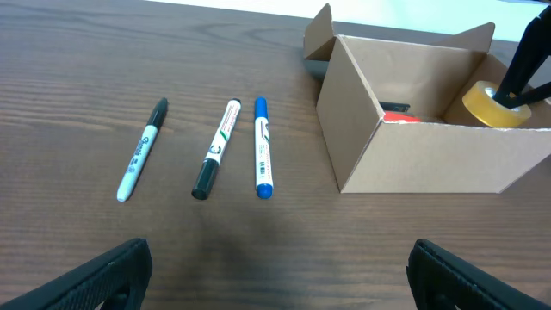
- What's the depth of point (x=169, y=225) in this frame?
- Around 23.4 centimetres.
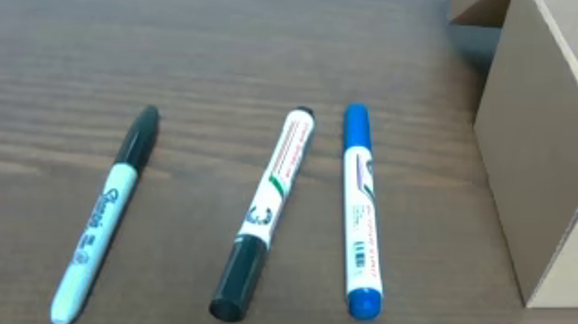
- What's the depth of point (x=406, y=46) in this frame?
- Around 42.6 centimetres.
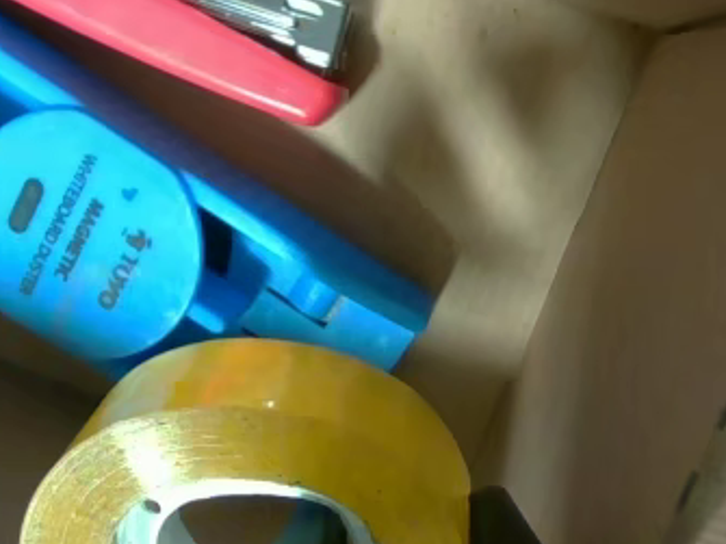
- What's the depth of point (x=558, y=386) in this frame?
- Around 13.1 centimetres.
